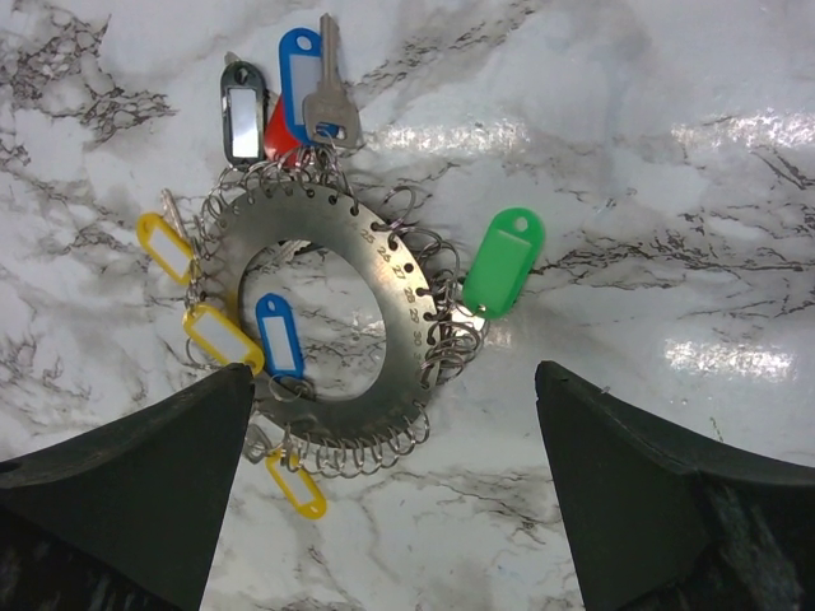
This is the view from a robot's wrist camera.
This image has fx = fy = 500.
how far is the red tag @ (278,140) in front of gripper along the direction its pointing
12.2cm
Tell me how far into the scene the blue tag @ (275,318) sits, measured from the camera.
26.0cm
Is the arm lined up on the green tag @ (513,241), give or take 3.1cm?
no
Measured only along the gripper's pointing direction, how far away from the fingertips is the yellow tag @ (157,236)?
12.7cm
